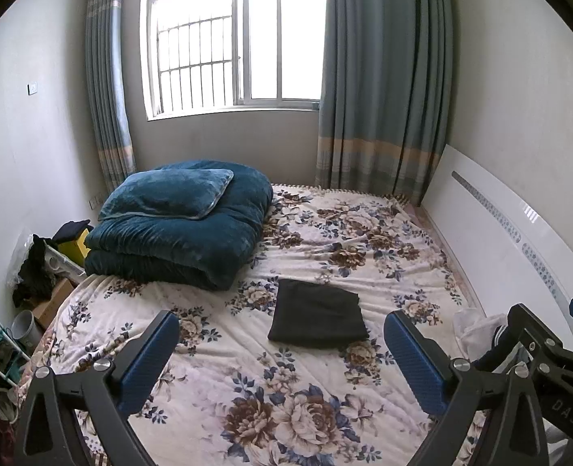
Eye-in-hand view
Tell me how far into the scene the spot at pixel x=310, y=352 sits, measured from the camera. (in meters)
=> Approx. 0.677 meters.
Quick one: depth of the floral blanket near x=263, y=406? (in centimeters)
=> Approx. 52.9 centimeters.
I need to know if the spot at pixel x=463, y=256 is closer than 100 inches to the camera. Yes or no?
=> Yes.
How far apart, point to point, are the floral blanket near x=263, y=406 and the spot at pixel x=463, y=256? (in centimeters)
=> Approx. 111.3 centimeters.
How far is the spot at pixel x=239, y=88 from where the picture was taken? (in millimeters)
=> Approx. 1539 millimeters.
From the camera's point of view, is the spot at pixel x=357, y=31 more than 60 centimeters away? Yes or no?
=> Yes.
